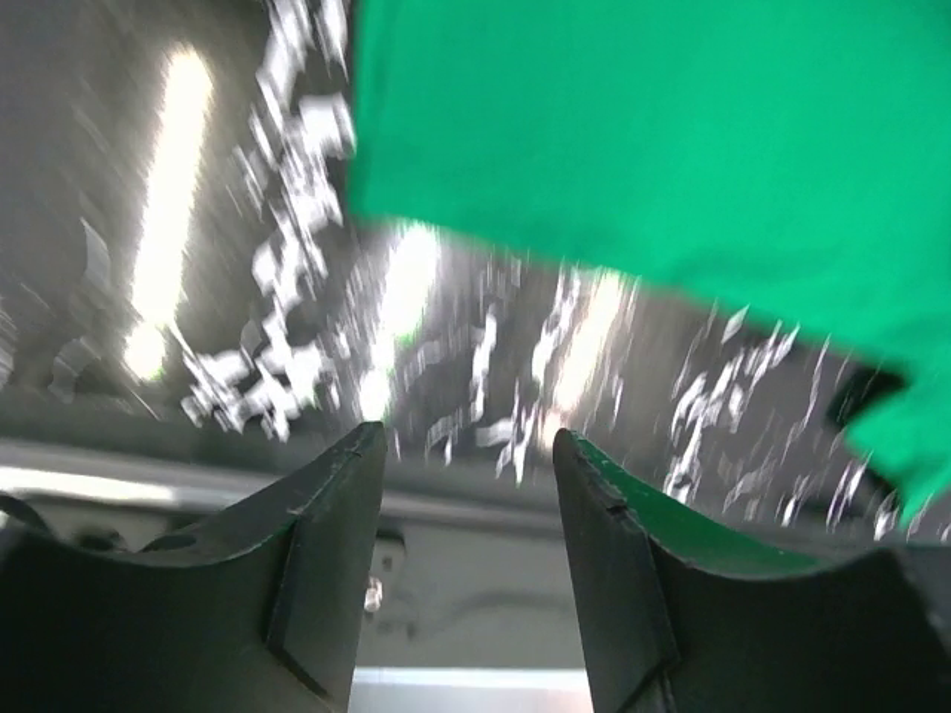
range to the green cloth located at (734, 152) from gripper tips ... 9.1 in
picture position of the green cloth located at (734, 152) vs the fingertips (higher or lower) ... higher
